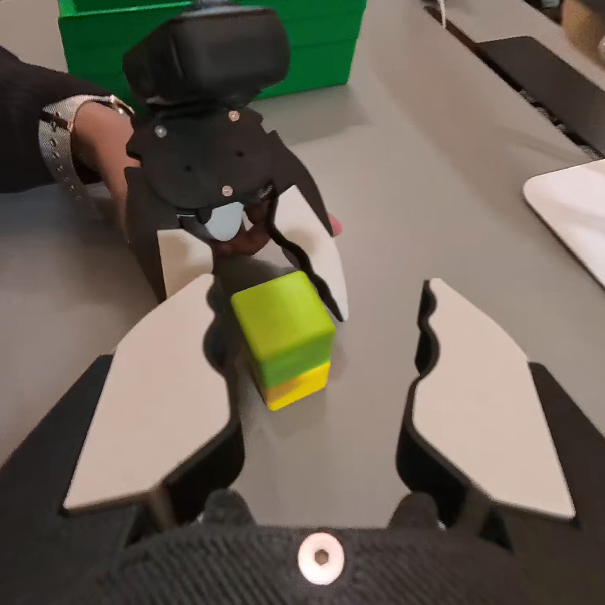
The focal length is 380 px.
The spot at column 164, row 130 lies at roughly 0.197 m from the camera.
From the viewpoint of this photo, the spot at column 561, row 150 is 0.387 m away.
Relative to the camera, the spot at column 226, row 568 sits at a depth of 0.050 m.
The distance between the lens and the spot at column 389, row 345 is 0.269 m.
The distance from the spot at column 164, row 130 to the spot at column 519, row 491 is 0.210 m.
